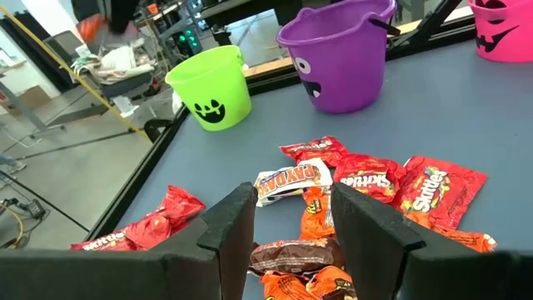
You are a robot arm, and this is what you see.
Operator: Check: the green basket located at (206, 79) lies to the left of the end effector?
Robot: yes
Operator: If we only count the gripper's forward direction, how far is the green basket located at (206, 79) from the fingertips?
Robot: About 14.1in.
